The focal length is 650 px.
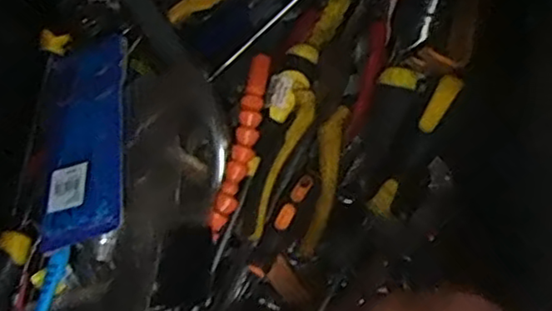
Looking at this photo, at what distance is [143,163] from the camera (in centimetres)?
49.9

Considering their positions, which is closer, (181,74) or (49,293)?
(49,293)

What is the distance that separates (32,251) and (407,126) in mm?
294

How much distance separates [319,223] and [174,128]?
5.53 inches

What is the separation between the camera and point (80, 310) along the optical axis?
1.546 ft

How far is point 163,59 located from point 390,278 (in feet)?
0.811

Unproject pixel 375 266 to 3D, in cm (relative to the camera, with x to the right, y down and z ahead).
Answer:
(6.9, 7.6, 44.5)

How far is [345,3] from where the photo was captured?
0.495 meters

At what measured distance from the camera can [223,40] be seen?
20.80 inches

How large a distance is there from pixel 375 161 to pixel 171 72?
177 mm

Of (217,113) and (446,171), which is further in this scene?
(217,113)

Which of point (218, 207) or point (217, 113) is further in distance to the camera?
point (217, 113)

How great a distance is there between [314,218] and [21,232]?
0.218 meters

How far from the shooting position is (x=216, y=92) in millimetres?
514

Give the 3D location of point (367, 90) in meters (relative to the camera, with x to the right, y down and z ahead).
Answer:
(0.067, -0.047, 0.466)

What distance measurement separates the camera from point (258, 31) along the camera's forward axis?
1.677 feet

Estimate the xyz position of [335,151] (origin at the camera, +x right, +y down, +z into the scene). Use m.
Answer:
(0.042, -0.003, 0.459)

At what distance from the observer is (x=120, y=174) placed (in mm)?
465

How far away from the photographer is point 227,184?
44.3cm

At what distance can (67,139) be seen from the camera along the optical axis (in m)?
0.498
